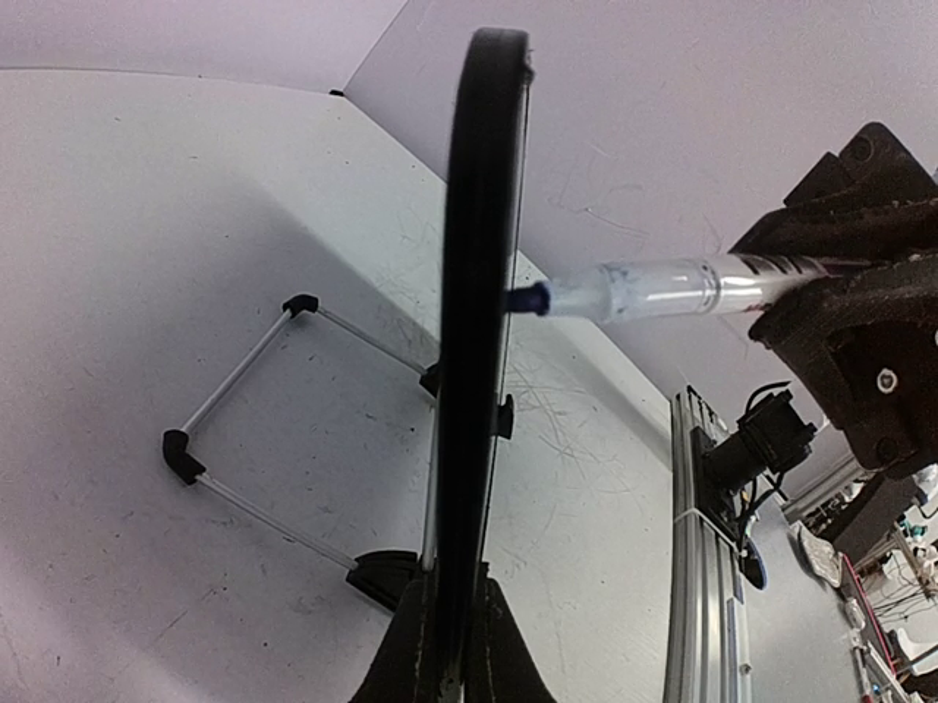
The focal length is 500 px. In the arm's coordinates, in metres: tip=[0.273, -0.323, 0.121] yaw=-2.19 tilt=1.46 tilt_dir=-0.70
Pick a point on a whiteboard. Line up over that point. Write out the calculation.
Whiteboard: pixel (477, 293)
Spot straight below the gripper: (269, 695)
Offset right in the image ≈ -0.041 m, ignoring height (the point only appears right of the landing spot because of the viewpoint)
Offset up in the image ≈ -0.008 m, ignoring height (the point only appears above the landing spot because of the viewpoint)
Image right, in the arm's axes = (cos(yaw), sin(yaw)) = (cos(-2.19), sin(-2.19)) = (-0.580, -0.814)
Image up, in the arm's axes = (-sin(yaw), cos(yaw)) = (0.814, -0.580)
Move = offset right · image right + offset up · image up = -0.041 · (-0.580, -0.814) + (-0.008) · (0.814, -0.580) = (0.017, 0.038) m
New position = tip + move = (0.273, -0.323) + (0.017, 0.038) = (0.290, -0.285) m
Length of the move = √(0.017² + 0.038²) = 0.042 m
Lined up to begin with (within 0.02 m)? 0.042 ≥ 0.02, so no
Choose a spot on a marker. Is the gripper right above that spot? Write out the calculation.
Marker: pixel (645, 287)
Spot straight below the gripper: (269, 695)
Offset right in the image ≈ -0.015 m, ignoring height (the point only appears right of the landing spot because of the viewpoint)
Offset up in the image ≈ 0.013 m
Image right, in the arm's axes = (cos(yaw), sin(yaw)) = (cos(-2.19), sin(-2.19)) = (-0.580, -0.814)
Image up, in the arm's axes = (-sin(yaw), cos(yaw)) = (0.814, -0.580)
Move = offset right · image right + offset up · image up = -0.015 · (-0.580, -0.814) + 0.013 · (0.814, -0.580) = (0.019, 0.005) m
New position = tip + move = (0.273, -0.323) + (0.019, 0.005) = (0.292, -0.318) m
Length of the move = √(0.019² + 0.005²) = 0.01965 m
Lined up (within 0.02 m)? 0.01965 < 0.02, so yes
